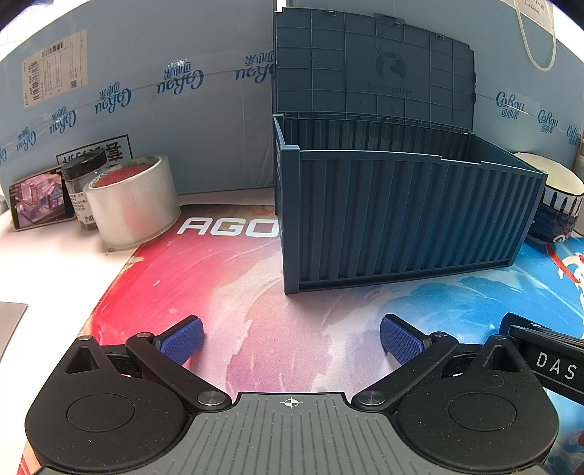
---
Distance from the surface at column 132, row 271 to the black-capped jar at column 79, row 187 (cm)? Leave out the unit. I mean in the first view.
12.8
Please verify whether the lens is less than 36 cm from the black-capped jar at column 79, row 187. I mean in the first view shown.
yes
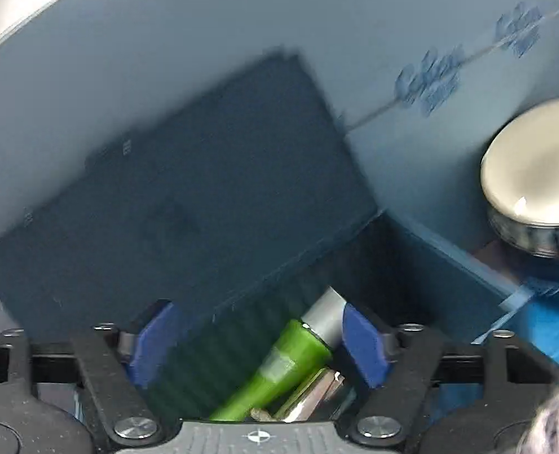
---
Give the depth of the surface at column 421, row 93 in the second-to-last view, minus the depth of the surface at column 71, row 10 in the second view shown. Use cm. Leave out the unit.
4.1
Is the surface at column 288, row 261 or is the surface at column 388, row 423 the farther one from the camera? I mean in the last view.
surface at column 288, row 261
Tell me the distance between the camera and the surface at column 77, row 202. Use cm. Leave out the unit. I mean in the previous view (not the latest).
22.3
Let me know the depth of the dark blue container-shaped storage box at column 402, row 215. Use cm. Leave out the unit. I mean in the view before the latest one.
14.8
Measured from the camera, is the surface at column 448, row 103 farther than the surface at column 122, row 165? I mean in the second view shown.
yes
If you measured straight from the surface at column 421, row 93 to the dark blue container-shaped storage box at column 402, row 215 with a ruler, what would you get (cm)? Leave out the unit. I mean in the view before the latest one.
14.6
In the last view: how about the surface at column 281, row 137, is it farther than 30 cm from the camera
no
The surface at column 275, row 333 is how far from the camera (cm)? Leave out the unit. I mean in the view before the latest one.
15.0
